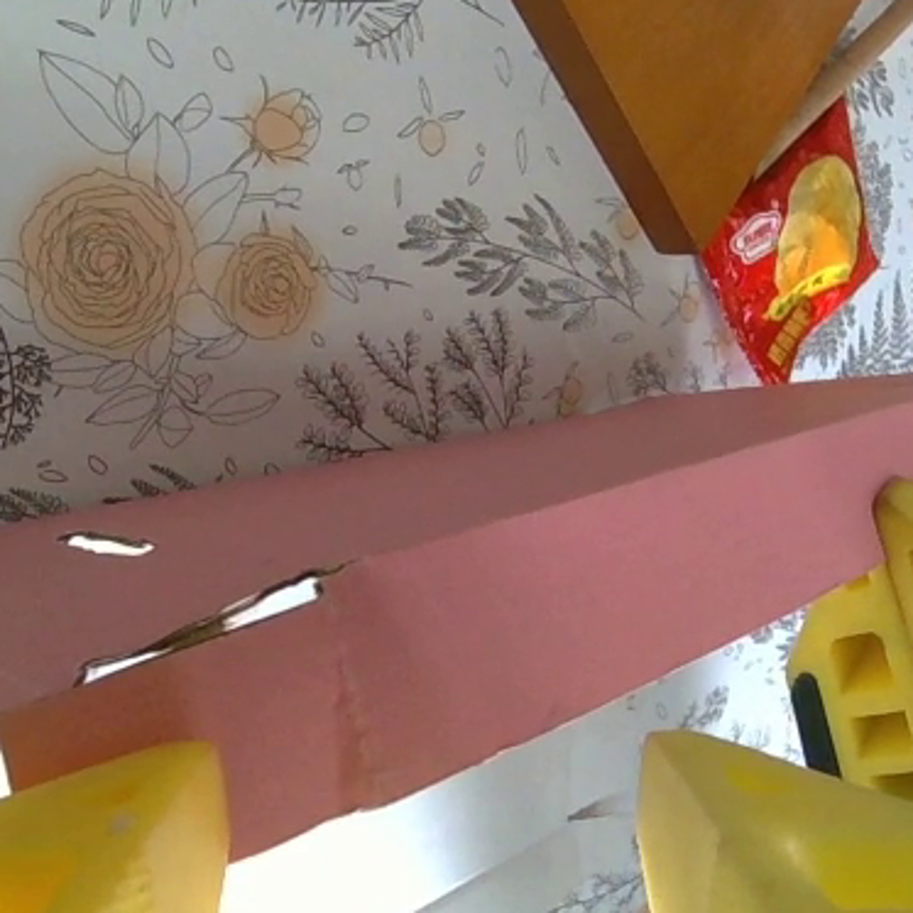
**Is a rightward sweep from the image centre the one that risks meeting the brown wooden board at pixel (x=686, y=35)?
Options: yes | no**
yes

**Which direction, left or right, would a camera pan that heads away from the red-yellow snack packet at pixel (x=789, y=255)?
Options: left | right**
left

